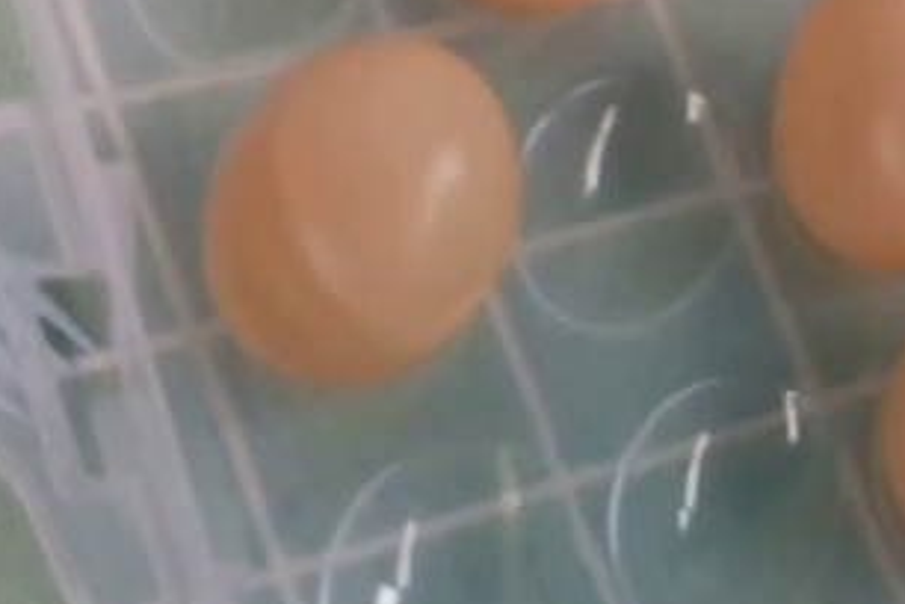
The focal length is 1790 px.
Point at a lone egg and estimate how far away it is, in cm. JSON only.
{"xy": [356, 208], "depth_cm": 26.2}
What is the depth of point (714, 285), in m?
0.310
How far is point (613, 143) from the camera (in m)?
0.313
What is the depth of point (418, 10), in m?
0.305
